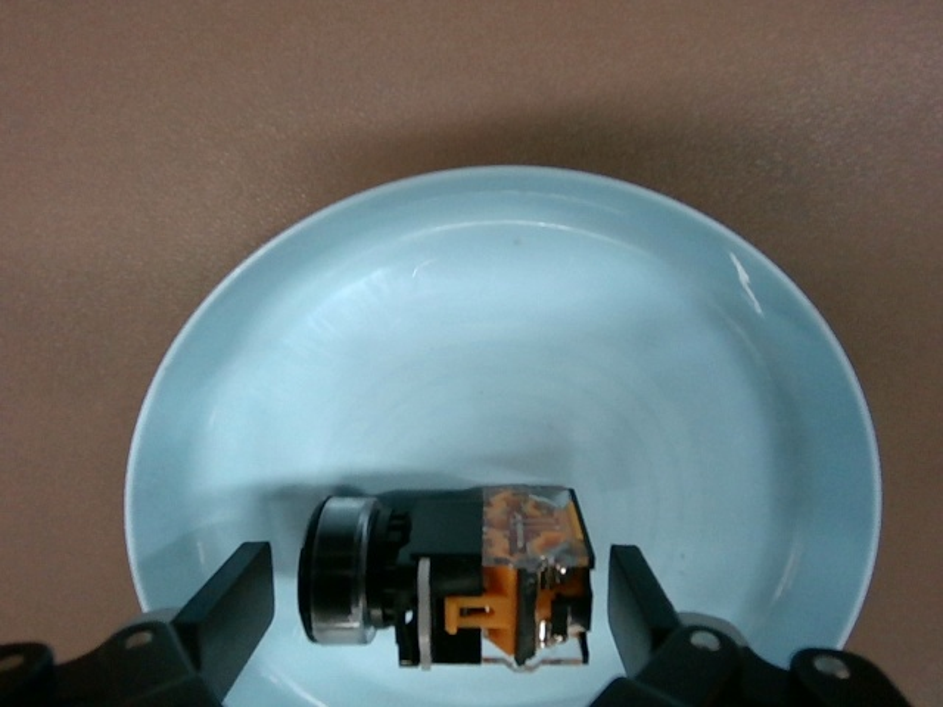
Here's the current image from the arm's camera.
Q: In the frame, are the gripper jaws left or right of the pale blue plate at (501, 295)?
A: Left
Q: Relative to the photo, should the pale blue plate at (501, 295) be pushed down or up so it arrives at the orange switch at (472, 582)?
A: Down
